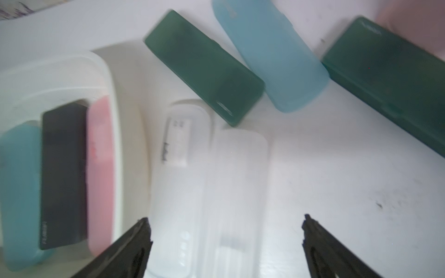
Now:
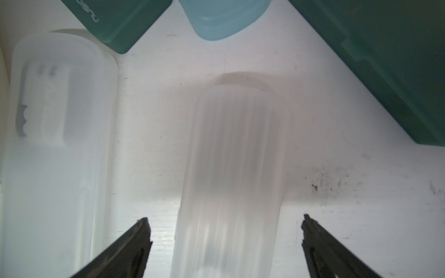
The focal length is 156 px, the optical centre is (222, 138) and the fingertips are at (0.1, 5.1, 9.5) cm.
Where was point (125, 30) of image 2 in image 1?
[241, 115]
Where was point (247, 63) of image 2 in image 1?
[314, 124]
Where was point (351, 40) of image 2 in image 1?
[387, 105]
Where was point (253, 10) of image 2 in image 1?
[317, 91]
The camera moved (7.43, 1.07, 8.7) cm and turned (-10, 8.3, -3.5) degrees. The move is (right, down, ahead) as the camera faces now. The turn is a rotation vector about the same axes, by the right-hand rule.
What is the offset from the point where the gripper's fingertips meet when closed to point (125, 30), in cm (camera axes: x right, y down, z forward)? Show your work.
In image 1: (241, 115)
Lens distortion: small
With the camera's turn undone = (241, 115) rotated by (10, -8.3, 3.5) degrees = (221, 87)
Shift in x = 221 − 125 = 96 px
Pixels from centre = 221 − 222 = -1 px
Depth = (focal length × move right − pixels from centre × move ahead) ÷ shift = (156 × 7.43 − (-1) × 8.7) ÷ 96 = (1159.08 − (-8.7)) ÷ 96 = 1167.78 ÷ 96 = 12.2 cm
Right of the camera ≈ -7.6 cm
Down from the camera ≈ -7.9 cm
From the fingertips = (right, down, depth) − fingertips = (-7.6, -7.9, 12.2) − (0.1, 5.1, 9.5) = (-7.7, -13.0, 2.7) cm
Is that point where the fingertips would close? no
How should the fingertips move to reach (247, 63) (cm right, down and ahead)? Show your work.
In image 1: (314, 124)
Lens distortion: small
With the camera's turn undone = (314, 124) rotated by (10, -8.3, 3.5) degrees = (289, 103)
Shift in x = 289 − 247 = 42 px
Pixels from centre = 289 − 222 = 67 px
Depth = (focal length × move right − pixels from centre × move ahead) ÷ shift = (156 × 7.43 − 67 × 8.7) ÷ 42 = (1159.08 − 582.9) ÷ 42 = 576.18 ÷ 42 = 13.7 cm
Right of the camera ≈ 2.2 cm
Down from the camera ≈ -6.1 cm
From the fingertips = (right, down, depth) − fingertips = (2.2, -6.1, 13.7) − (0.1, 5.1, 9.5) = (2.1, -11.2, 4.2) cm
Is that point where the fingertips would close? no
